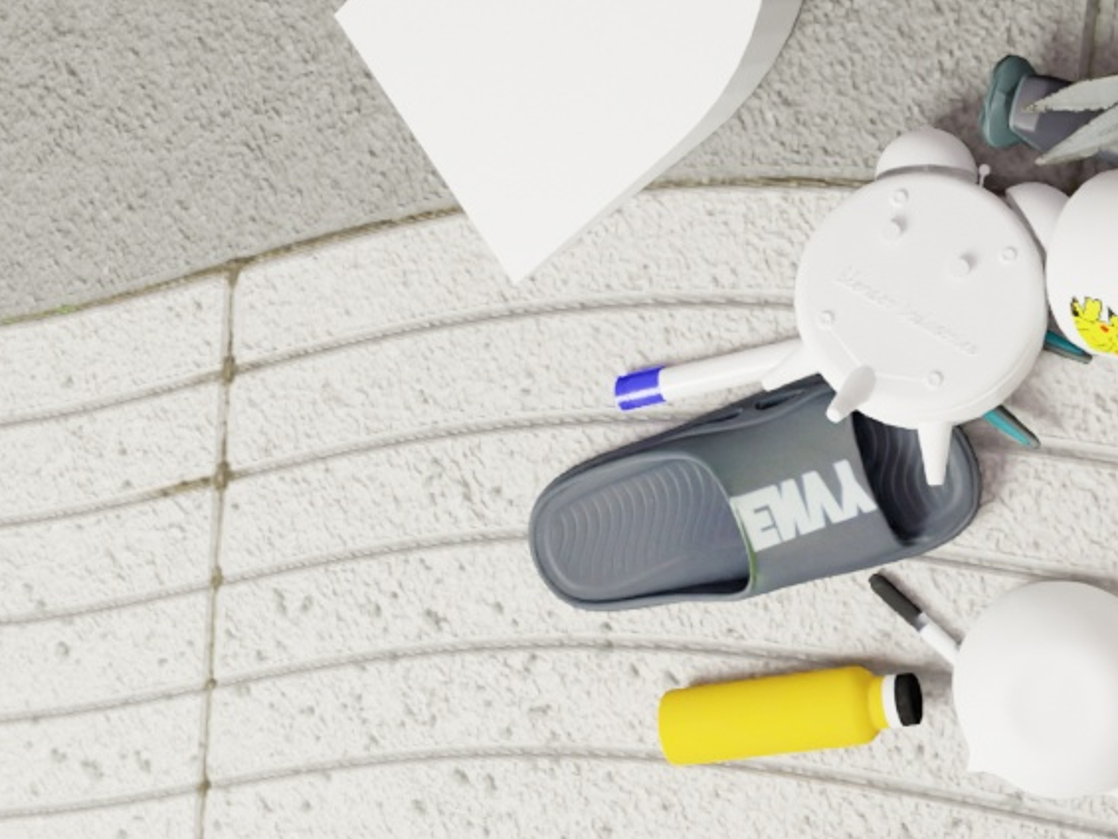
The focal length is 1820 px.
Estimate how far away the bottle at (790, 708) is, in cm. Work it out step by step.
Edges: (658, 730), (923, 696)
True size across the line of sight ~ 14.7 cm
Size in pixels = sqrt((923 - 658)**2 + (730 - 696)**2) = 267 px
Distance from the camera = focal length * true size / size in pixels = 1820 * 14.7 / 267 = 100.2 cm
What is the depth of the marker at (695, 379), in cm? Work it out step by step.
Edges: (614, 393), (798, 355)
True size across the line of sight ~ 10.4 cm
Size in pixels = sqrt((798 - 614)**2 + (393 - 355)**2) = 188 px
Distance from the camera = focal length * true size / size in pixels = 1820 * 10.4 / 188 = 100.7 cm
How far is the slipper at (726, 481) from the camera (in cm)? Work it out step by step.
Edges: (531, 549), (972, 446)
True size across the line of sight ~ 24.4 cm
Size in pixels = sqrt((972 - 531)**2 + (549 - 446)**2) = 453 px
Distance from the camera = focal length * true size / size in pixels = 1820 * 24.4 / 453 = 98.0 cm
